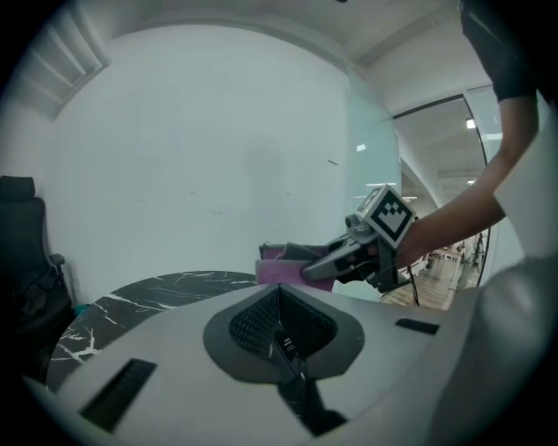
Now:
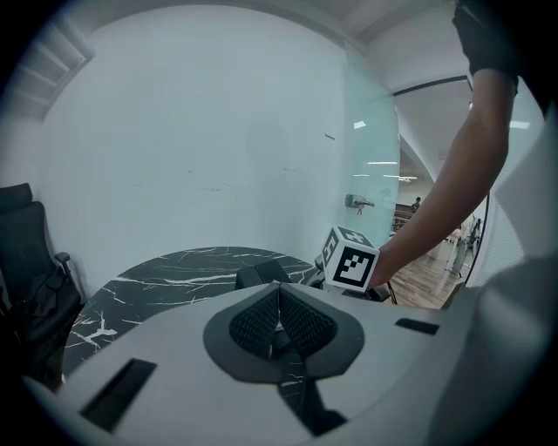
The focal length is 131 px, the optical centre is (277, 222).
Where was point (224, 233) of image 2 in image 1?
[223, 257]
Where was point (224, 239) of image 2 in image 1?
[223, 263]
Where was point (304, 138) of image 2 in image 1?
[307, 162]
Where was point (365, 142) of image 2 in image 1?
[366, 165]
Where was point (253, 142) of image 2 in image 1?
[256, 166]
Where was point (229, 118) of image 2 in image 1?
[234, 141]
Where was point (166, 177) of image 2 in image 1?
[167, 196]
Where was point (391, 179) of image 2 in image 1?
hidden
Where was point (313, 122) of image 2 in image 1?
[315, 147]
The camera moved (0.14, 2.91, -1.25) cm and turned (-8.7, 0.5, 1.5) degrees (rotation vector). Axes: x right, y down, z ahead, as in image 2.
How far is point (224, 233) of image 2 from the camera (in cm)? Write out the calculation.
In image 1: (223, 257)
Lens distortion: small
With the camera's turn undone = (223, 257) rotated by (8.7, -0.5, -1.5) degrees = (224, 238)
Parallax in y = 238 - 233 = 5 px, too small to triangulate
Depth ≈ 61.4 cm
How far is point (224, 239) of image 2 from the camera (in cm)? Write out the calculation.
In image 1: (223, 263)
Lens distortion: small
With the camera's turn undone = (223, 263) rotated by (8.7, -0.5, -1.5) degrees = (224, 243)
Parallax in y = 243 - 239 = 4 px, too small to triangulate
Depth ≈ 61.8 cm
